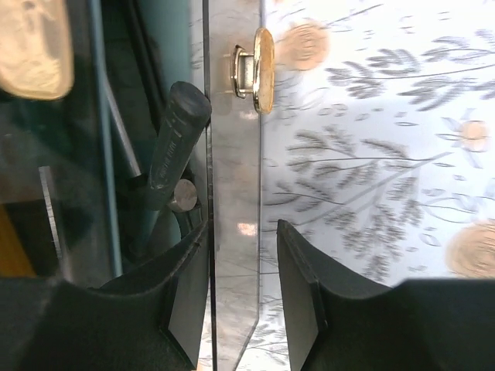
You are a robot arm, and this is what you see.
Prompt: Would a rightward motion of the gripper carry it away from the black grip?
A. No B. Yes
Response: B

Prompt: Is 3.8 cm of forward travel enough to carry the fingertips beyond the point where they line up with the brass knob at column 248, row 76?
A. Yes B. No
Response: B

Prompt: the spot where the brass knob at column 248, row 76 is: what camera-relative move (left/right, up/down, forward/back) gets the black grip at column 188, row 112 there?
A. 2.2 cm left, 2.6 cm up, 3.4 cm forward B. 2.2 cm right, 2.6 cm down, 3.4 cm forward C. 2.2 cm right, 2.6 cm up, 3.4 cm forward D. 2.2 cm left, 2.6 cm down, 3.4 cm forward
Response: C

